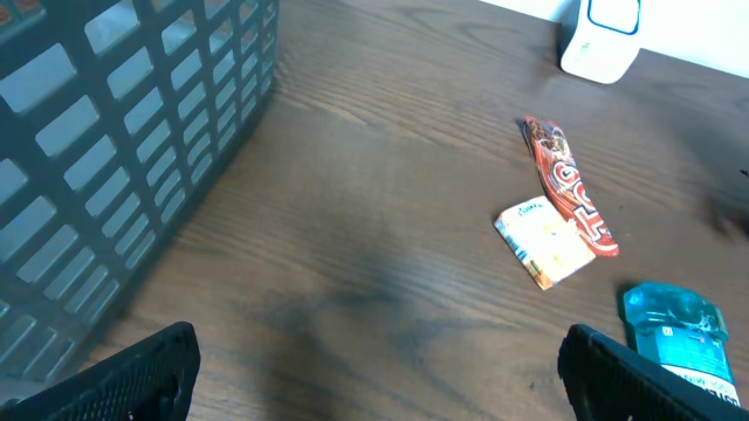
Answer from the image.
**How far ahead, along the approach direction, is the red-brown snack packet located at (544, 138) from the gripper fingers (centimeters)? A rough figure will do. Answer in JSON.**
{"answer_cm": 33}

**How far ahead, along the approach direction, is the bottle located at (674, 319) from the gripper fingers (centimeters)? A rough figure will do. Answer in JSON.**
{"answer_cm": 17}

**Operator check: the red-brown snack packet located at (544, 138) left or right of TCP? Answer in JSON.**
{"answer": "right"}

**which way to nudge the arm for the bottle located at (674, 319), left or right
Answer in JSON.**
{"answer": "right"}

